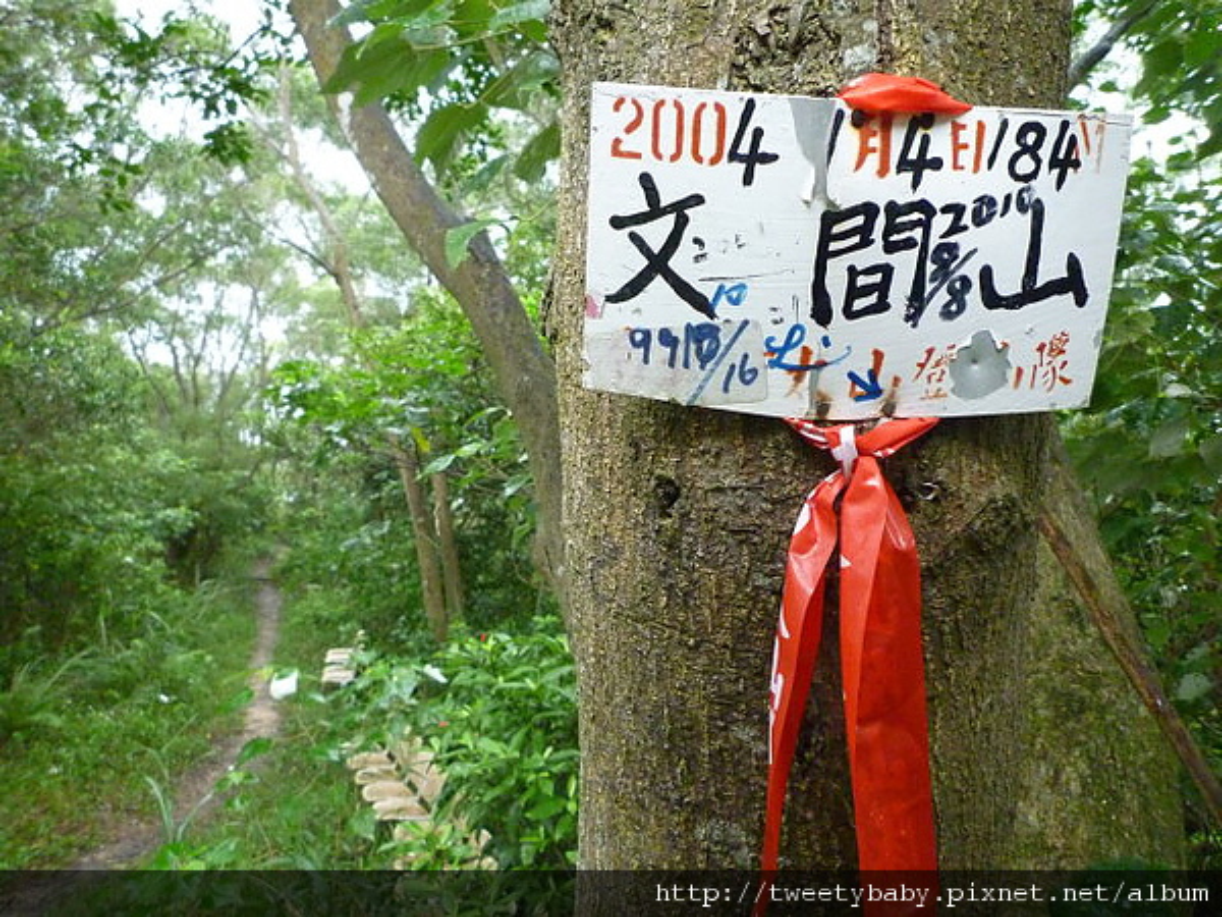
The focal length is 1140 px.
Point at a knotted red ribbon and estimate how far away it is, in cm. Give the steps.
Pixel: (860, 646)
Edge pixels: (848, 426), (868, 867)
Span in pixels = sqrt((868 - 848)^2 + (867 - 426)^2) = 441 px
True span: about 25.5 cm
Depth = focal length * true span / span in pixels = 1140 * 25.5 / 441 = 65.9 cm
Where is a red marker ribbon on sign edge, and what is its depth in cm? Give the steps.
Pixel: (899, 96)
Edge pixels: (842, 90), (970, 106)
Span in pixels = sqrt((970 - 842)^2 + (106 - 90)^2) = 129 px
True span: about 7.4 cm
Depth = focal length * true span / span in pixels = 1140 * 7.4 / 129 = 65.4 cm
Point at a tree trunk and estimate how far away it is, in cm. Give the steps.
Pixel: (422, 538)
Edge pixels: (398, 439), (442, 640)
Span in pixels = sqrt((442 - 398)^2 + (640 - 439)^2) = 206 px
True span: about 83.0 cm
Depth = focal length * true span / span in pixels = 1140 * 83.0 / 206 = 459.3 cm
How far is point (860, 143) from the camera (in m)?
0.667
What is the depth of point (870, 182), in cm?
67.7
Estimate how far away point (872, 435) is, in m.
0.676
